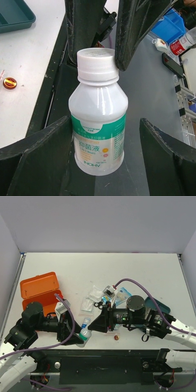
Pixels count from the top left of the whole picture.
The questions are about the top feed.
How far back from the lens is the white bottle @ (98, 106)? Measure in centimeters. No need to be exact. Leave out the unit. 11
